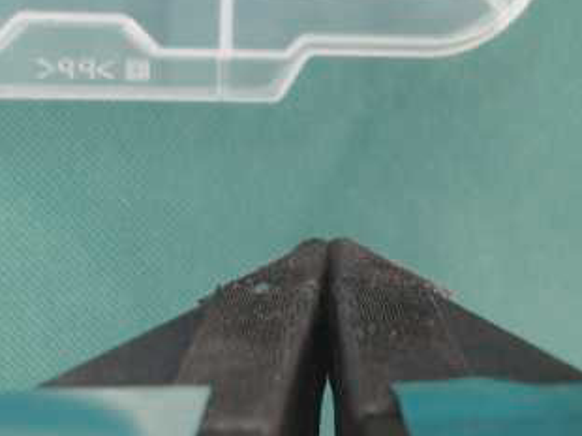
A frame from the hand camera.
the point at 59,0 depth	23.7 cm.
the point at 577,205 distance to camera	28.3 cm.
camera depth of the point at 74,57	24.4 cm.
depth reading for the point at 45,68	24.5 cm.
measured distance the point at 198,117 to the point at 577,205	9.3 cm.
